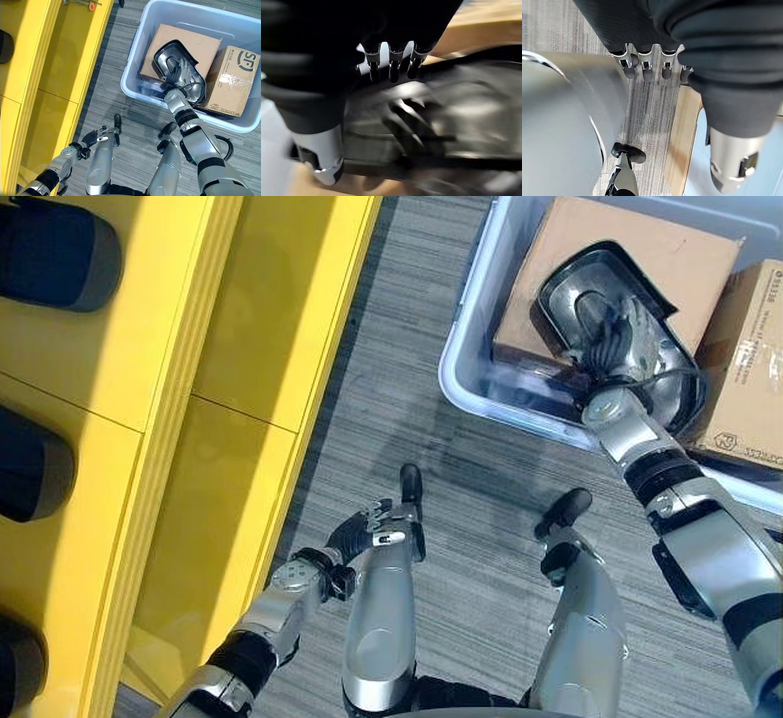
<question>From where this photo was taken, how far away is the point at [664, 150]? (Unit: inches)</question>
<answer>26.5</answer>
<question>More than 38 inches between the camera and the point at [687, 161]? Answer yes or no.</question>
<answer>no</answer>
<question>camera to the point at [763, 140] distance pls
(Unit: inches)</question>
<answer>2.4</answer>
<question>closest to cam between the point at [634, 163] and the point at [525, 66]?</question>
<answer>point at [525, 66]</answer>
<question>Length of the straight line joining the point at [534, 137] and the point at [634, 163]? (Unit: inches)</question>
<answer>25.9</answer>
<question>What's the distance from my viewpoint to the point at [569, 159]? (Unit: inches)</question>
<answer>3.3</answer>
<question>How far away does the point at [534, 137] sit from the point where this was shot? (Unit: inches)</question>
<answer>2.8</answer>
